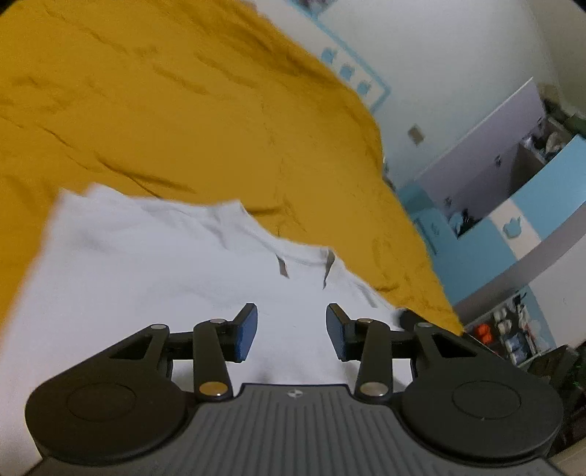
Of the point at column 450, row 62 and the point at column 107, row 157, the camera is farther from the point at column 450, row 62.
Depth comparison of the point at column 426, row 84 and the point at column 65, row 182: the farther is the point at column 426, row 84.
The real-world distance between the point at column 450, row 62 and the point at column 458, row 273 is approximately 1.6 m.
